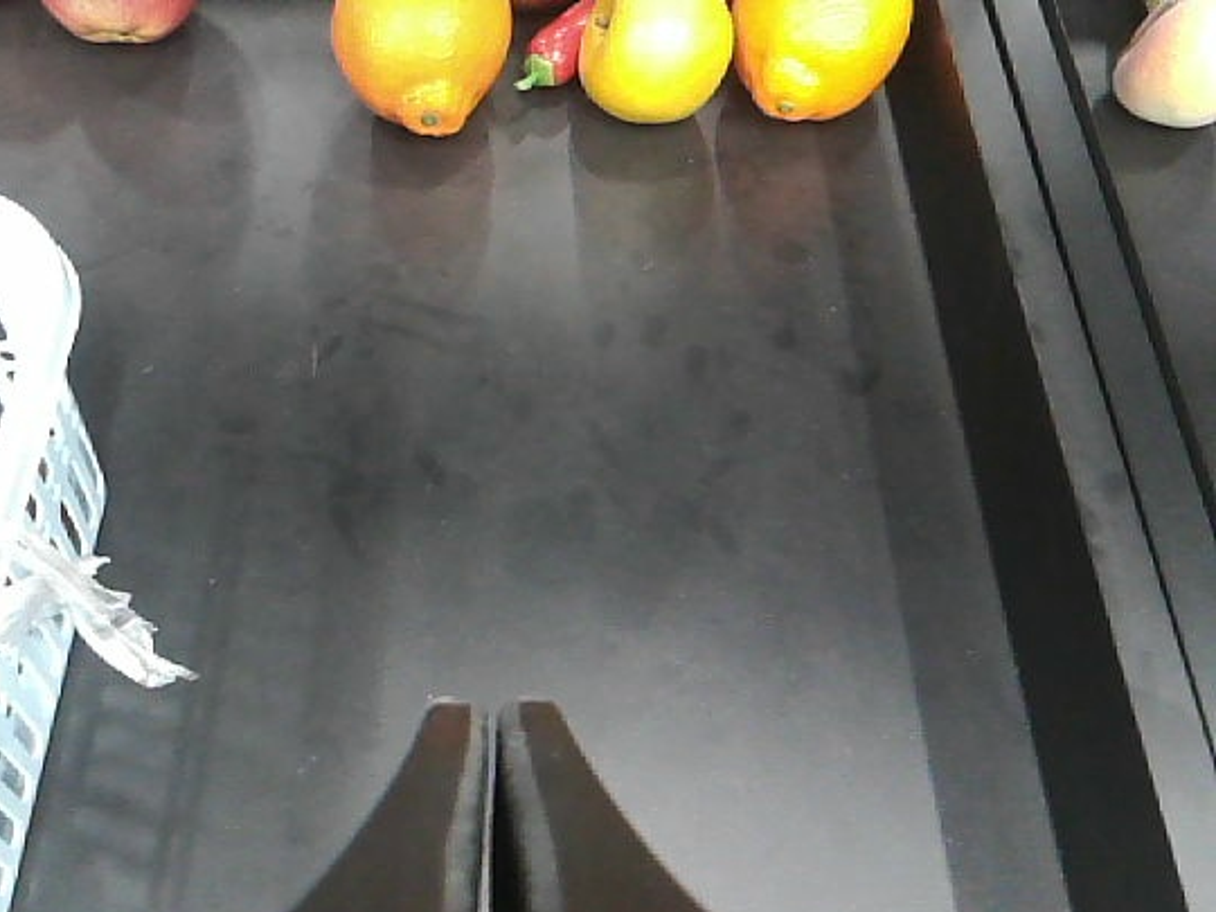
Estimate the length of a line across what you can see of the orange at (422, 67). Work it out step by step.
True size ~ 8.4 cm
Edges: (341, 67), (501, 67)
Apparent size = 501 - 341 = 160 px
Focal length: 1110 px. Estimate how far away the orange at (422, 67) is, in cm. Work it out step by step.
Depth = focal length * true size / apparent size = 1110 * 8.4 / 160 = 58.3 cm
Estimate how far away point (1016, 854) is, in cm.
44.7
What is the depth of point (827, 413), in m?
0.55
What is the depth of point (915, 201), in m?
0.62
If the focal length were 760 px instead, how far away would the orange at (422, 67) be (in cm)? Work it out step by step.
Depth = focal length * true size / apparent size = 760 * 8.4 / 160 = 39.9 cm
